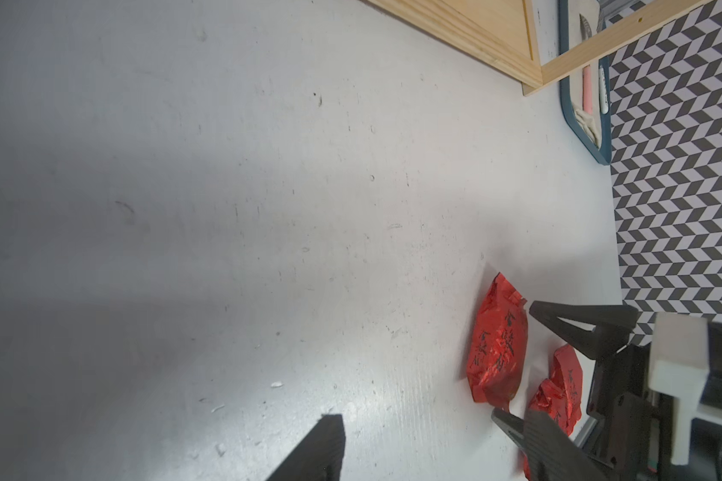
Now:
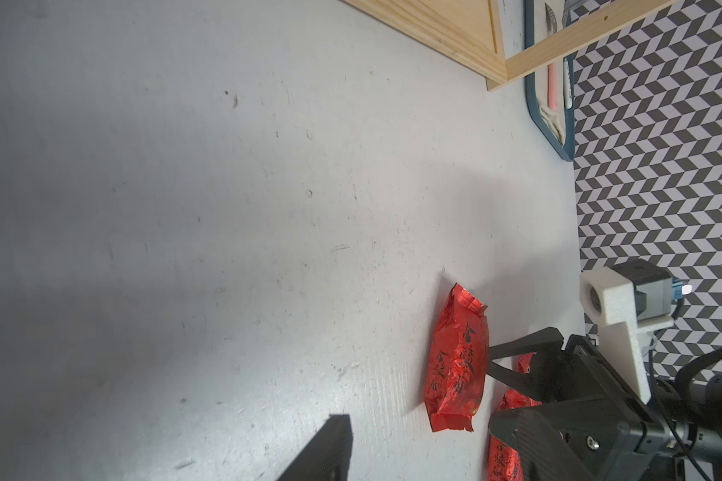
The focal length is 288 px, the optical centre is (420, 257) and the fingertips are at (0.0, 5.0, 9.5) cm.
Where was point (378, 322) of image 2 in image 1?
[424, 296]
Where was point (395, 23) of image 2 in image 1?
[443, 36]
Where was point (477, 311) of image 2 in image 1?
[517, 303]
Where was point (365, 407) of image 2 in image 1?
[413, 370]
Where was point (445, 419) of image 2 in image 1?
[485, 393]
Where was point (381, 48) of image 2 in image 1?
[430, 58]
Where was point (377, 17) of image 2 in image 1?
[428, 31]
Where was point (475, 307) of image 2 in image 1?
[515, 299]
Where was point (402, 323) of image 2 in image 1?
[445, 300]
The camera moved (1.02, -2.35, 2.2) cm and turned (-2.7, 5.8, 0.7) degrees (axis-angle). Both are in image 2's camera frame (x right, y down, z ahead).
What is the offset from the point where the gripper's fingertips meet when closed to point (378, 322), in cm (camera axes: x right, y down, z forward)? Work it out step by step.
Match in image 1: (424, 296)
Lens distortion: small
Corrected for the turn = (424, 296) rotated by (2.7, -5.8, -0.7) degrees = (395, 282)
Disparity in y = 282 - 322 = -40 px
Pixels from centre = 282 - 257 = 25 px
Depth = (focal length * move down - pixels from centre * move ahead) / disparity = (288 * (-2.35) - 25 * 2.2) / (-40) = (-676.8 - 55) / (-40) = -731.8 / (-40) = 18.3 cm
Right of the camera: about -2.7 cm
Down from the camera: about 3.9 cm
From the fingertips = (right, down, depth) - fingertips = (-2.7, 3.9, 18.3) - (0.0, 5.0, 9.5) = (-2.7, -1.1, 8.8) cm
Between the fingers? no
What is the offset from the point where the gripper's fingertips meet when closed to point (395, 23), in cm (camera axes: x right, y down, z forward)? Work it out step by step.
Match in image 1: (443, 36)
Lens distortion: small
Corrected for the turn = (443, 36) rotated by (2.7, -5.8, -0.7) degrees = (411, 14)
Disparity in x = 411 - 395 = 16 px
Pixels from centre = 411 - 420 = -9 px
Depth = (focal length * move right - pixels from centre * move ahead) / disparity = (288 * 1.02 - (-9) * 2.2) / 16 = (293.76 - (-19.8)) / 16 = 313.56 / 16 = 19.6 cm
Right of the camera: about -1.7 cm
Down from the camera: about -15.0 cm
From the fingertips = (right, down, depth) - fingertips = (-1.7, -15.0, 19.6) - (0.0, 5.0, 9.5) = (-1.7, -20.0, 10.1) cm
Between the fingers? no
